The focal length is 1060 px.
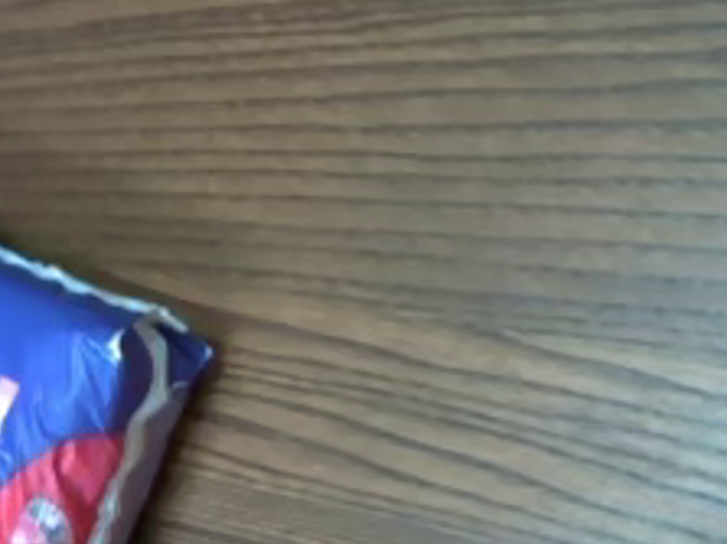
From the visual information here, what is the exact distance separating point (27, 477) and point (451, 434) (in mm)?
110

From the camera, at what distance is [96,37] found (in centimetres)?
37.2

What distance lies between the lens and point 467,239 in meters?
0.302

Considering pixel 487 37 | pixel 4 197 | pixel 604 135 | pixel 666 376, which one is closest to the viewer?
pixel 666 376

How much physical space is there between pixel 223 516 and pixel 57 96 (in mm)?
153

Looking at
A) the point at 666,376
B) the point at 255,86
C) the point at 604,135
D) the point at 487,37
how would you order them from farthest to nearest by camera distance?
the point at 255,86 > the point at 487,37 > the point at 604,135 > the point at 666,376

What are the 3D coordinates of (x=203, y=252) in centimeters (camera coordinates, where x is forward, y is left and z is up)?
(33.8, 4.7, 0.5)

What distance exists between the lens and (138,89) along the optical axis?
36.1 centimetres

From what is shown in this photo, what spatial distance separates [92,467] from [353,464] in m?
0.070

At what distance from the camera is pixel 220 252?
1.101 feet

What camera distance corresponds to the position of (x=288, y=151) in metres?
0.333

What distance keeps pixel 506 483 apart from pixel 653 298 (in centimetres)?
6.4

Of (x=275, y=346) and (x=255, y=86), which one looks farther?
(x=255, y=86)

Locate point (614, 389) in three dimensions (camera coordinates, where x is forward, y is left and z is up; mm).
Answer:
(275, -67, -31)

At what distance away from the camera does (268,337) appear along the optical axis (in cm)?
32.3

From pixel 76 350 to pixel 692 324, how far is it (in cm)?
15.9

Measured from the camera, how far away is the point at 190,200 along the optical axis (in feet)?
1.127

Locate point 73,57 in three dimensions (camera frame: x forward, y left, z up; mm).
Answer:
(375, 93, 70)

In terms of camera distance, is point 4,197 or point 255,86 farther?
point 4,197

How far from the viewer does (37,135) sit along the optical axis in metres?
0.374

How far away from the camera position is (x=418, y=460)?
29.4 cm

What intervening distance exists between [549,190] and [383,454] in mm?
88
